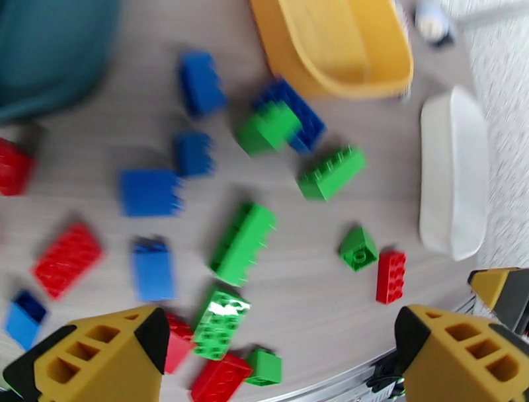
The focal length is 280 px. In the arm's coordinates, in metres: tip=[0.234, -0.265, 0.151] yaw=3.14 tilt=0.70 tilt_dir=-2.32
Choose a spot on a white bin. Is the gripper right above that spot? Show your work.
White bin: pixel (453, 178)
Where the gripper would land: (187, 258)
Error right in the image ≈ 0.297 m
Error up in the image ≈ 0.075 m
Image right, in the arm's axes = (cos(yaw), sin(yaw)) = (cos(3.14), sin(3.14)) = (-1.000, 0.002)
Image up, in the arm's axes = (-sin(yaw), cos(yaw)) = (-0.002, -1.000)
Move = error right × image right + error up × image up = 0.297 × (-1.000, 0.002) + 0.075 × (-0.002, -1.000) = (-0.297, -0.074) m
Goal = tip + move = (0.234, -0.265) + (-0.297, -0.074) = (-0.063, -0.339) m
Length of the move = √((-0.297)² + (-0.074)²) = 0.306 m
Lined up (within 0.02 m)? 0.306 ≥ 0.02, so no
